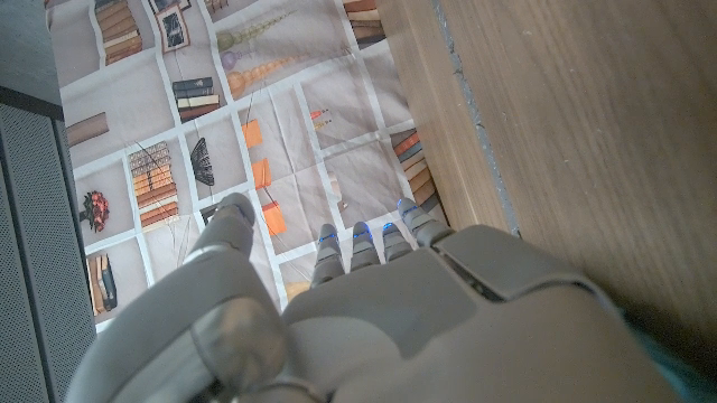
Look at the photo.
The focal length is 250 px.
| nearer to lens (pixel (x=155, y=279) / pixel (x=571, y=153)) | Pixel (x=571, y=153). |
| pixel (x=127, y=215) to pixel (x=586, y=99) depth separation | 44.6 cm. |
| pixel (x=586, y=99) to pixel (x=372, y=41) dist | 50.7 cm. |
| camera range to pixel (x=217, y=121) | 57.8 cm. |
